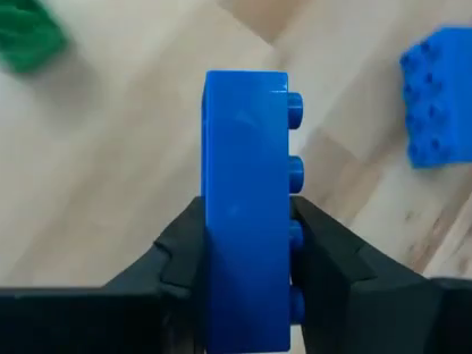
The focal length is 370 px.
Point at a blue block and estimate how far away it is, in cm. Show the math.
Position in the image: (443, 64)
Opposite edges: (439, 30), (452, 162)
Apparent size = √((452 − 439)² + (162 − 30)²) = 133 px
Real size ≈ 6.4 cm
Depth = focal length × real size ÷ apparent size = 370 × 6.4 ÷ 133 = 17.8 cm
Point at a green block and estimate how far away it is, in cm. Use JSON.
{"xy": [22, 32], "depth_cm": 16.4}
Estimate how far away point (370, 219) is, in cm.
18.8
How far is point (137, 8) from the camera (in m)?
0.192
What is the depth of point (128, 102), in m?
0.185
